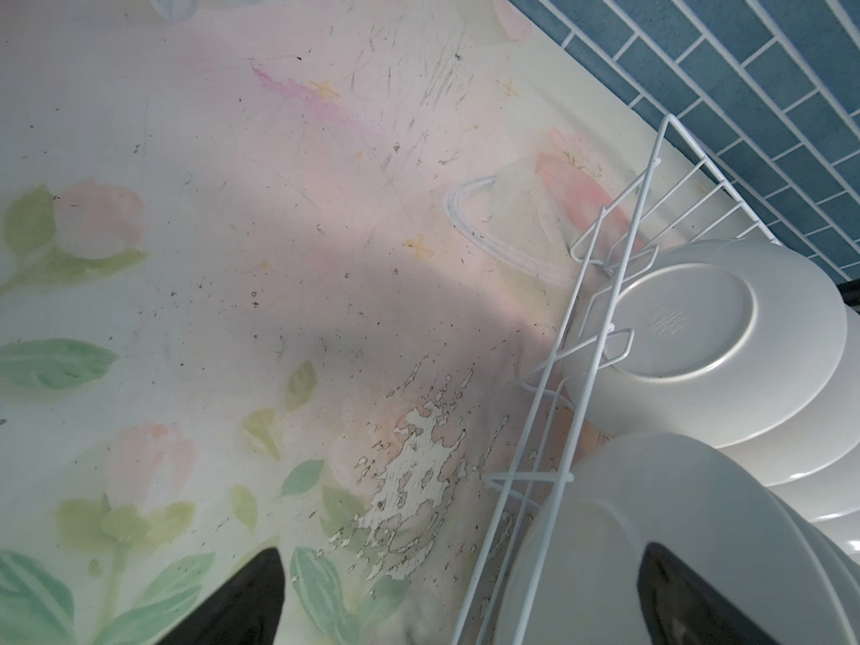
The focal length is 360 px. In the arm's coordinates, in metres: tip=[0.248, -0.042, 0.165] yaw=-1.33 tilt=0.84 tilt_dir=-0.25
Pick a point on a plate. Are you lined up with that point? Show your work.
Plate: pixel (847, 485)
Where the gripper would land if it went straight down: (338, 499)
Gap right in the picture ≈ 0.209 m
Gap up in the picture ≈ 0.011 m
Picture right, in the arm's axes = (cos(yaw), sin(yaw)) = (cos(-1.33), sin(-1.33)) = (0.238, -0.971)
Picture up, in the arm's axes = (-sin(yaw), cos(yaw)) = (0.971, 0.238)
Move = gap right * picture right + gap up * picture up = 0.209 * (0.238, -0.971) + 0.011 * (0.971, 0.238) = (0.060, -0.200) m
Target = tip + move = (0.248, -0.042) + (0.060, -0.200) = (0.308, -0.242) m
Distance to move = sqrt(0.060^2 + (-0.200)^2) = 0.209 m
Lined up (within 0.02 m)? 0.209 >= 0.02, so no
